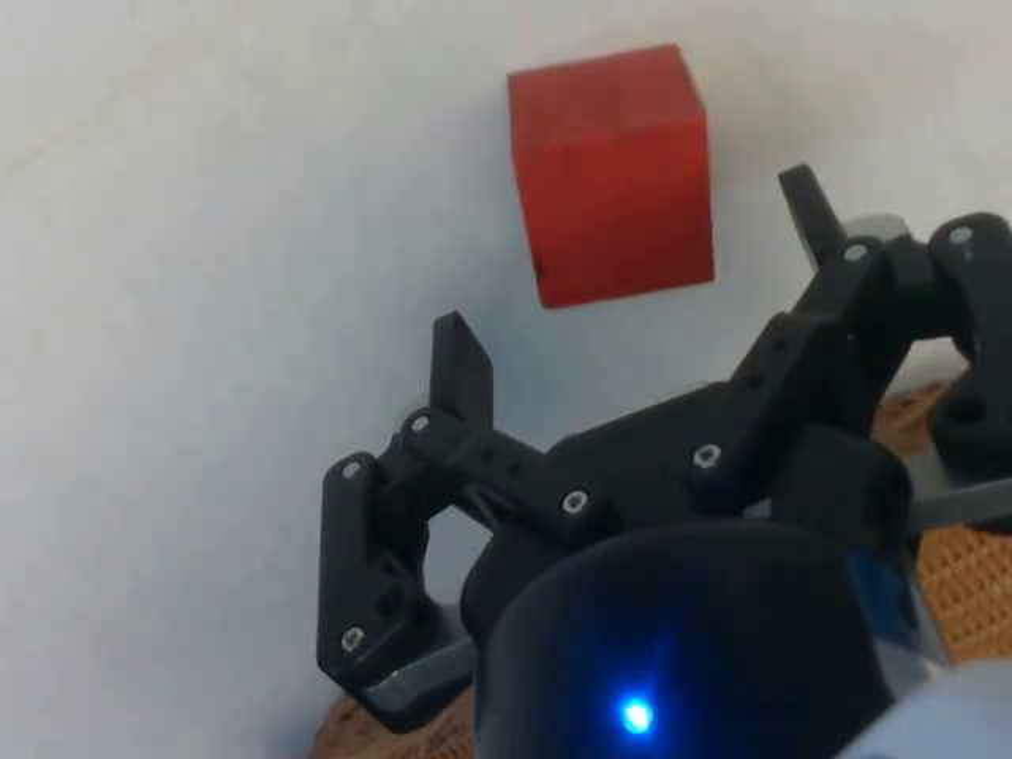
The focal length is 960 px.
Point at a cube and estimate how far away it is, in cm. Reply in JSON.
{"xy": [612, 169], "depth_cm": 23.9}
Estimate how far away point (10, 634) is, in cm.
42.9
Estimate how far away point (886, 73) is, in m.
0.279
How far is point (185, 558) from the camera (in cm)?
40.1
